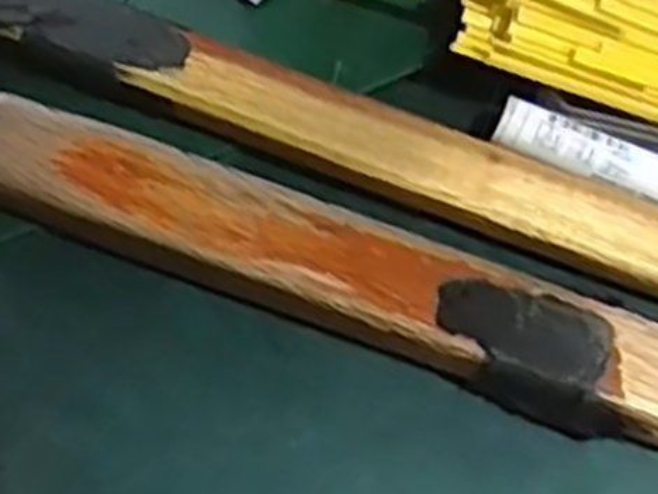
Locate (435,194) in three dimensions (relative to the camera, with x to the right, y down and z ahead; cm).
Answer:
(2.8, -1.3, 28.8)

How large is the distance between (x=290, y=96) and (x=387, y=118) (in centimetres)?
2.7

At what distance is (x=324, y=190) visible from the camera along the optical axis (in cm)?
30.4

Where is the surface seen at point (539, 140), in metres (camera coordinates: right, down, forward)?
(0.056, -0.028, 0.299)

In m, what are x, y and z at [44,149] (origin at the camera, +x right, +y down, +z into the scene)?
(-0.074, -0.025, 0.269)

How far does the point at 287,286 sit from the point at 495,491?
3.07 inches

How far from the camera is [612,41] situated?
0.991 ft

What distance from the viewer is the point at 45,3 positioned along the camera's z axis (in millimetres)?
289

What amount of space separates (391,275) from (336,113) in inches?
1.90

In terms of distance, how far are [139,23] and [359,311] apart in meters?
0.100

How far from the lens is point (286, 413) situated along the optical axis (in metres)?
0.275

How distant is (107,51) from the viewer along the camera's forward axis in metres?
0.287

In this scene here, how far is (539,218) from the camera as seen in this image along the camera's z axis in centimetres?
28.8

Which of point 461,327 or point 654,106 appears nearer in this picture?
point 461,327

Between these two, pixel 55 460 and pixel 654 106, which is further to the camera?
pixel 654 106

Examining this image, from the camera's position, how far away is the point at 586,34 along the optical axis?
0.986 feet

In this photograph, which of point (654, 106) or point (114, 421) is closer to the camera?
point (114, 421)

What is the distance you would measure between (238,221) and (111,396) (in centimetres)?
5.7

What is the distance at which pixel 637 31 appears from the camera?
30.5 centimetres

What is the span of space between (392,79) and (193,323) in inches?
3.70

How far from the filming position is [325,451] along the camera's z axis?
0.272 metres
